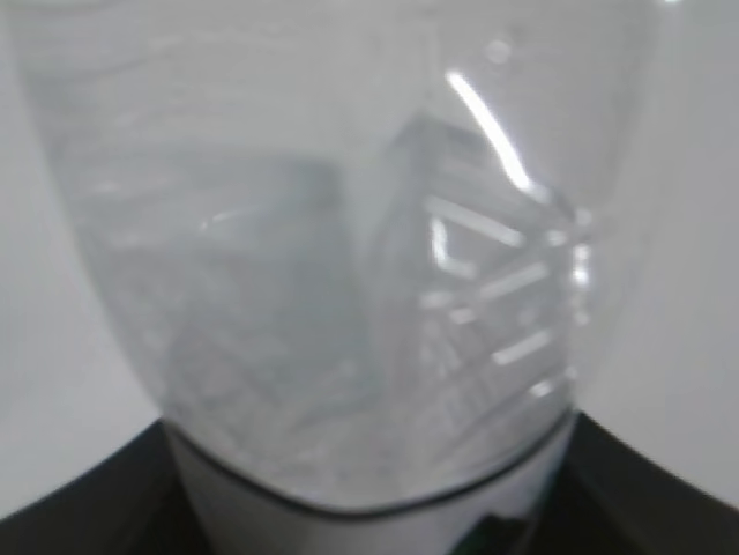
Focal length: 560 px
**Question:** Judge whether pixel 5,420 lies more than 25 inches away from the camera.
**Answer:** nope

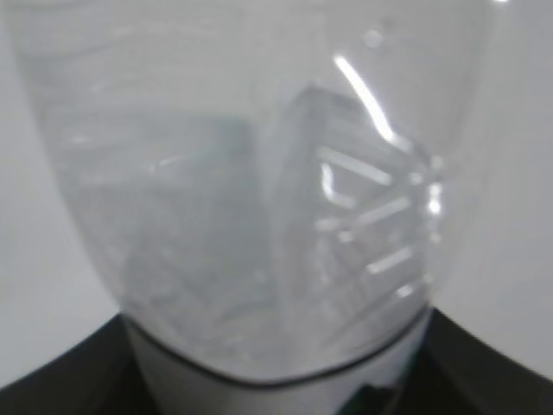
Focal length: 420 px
**Question:** Judge whether pixel 97,360 lies more than 2 inches away from the camera.
**Answer:** yep

